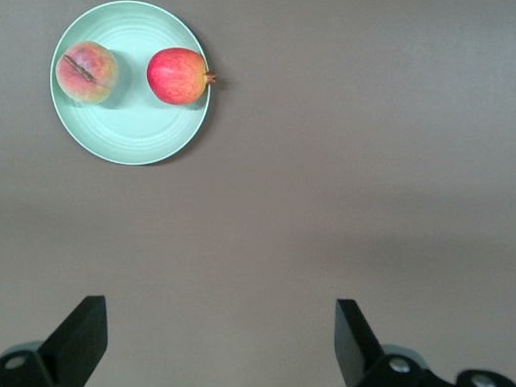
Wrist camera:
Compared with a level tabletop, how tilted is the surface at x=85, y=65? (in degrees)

16°

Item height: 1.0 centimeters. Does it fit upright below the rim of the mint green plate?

yes

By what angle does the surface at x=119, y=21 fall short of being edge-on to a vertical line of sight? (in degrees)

69°

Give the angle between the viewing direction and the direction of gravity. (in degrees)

14°

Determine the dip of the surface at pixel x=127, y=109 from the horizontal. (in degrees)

1°

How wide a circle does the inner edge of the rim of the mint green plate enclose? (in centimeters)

21.3 centimeters

